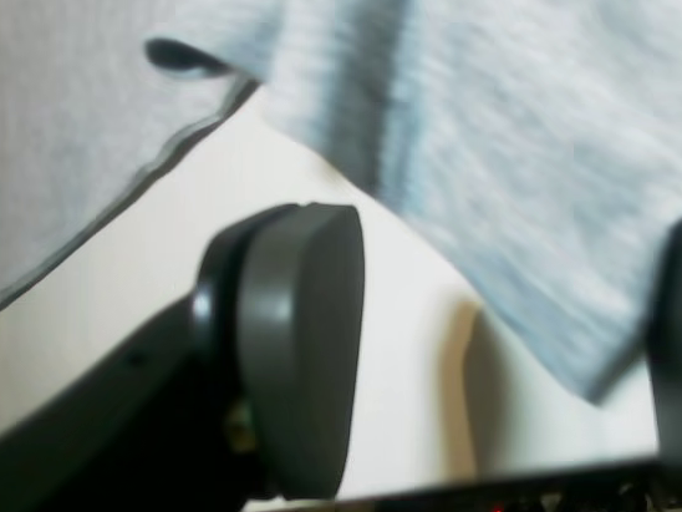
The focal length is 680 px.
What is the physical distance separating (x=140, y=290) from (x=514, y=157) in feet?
0.650

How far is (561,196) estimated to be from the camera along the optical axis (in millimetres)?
120

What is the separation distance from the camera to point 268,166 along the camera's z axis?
0.705 ft

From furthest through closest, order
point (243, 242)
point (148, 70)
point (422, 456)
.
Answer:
1. point (148, 70)
2. point (422, 456)
3. point (243, 242)

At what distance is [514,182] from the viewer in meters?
0.127

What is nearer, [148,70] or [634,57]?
[634,57]

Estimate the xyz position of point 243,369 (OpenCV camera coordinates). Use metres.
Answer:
(-0.011, 0.014, 0.086)

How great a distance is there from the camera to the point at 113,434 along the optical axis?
72 mm

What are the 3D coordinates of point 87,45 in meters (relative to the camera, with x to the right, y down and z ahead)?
(-0.103, -0.088, 0.331)

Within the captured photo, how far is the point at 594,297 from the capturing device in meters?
0.115

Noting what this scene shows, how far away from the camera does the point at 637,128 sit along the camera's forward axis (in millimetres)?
110

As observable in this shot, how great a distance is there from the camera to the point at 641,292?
109 millimetres

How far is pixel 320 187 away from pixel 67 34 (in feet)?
0.684

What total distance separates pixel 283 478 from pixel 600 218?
6.8 centimetres

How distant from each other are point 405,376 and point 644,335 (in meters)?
0.068

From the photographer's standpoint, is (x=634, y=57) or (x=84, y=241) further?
(x=84, y=241)

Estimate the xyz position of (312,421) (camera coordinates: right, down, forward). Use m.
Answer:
(-0.003, 0.021, 0.089)

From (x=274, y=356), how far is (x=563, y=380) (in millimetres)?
64

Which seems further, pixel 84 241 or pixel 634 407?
pixel 84 241

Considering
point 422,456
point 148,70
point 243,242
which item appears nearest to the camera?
point 243,242

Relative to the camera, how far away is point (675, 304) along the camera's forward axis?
8.9 centimetres

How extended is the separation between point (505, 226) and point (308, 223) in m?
0.048

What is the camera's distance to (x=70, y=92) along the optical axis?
0.348 metres
